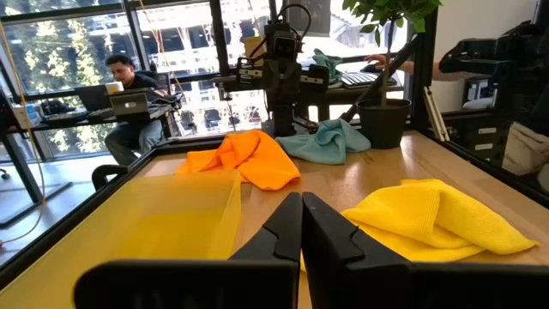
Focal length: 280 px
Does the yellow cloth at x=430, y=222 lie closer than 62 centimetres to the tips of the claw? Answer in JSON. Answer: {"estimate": true}
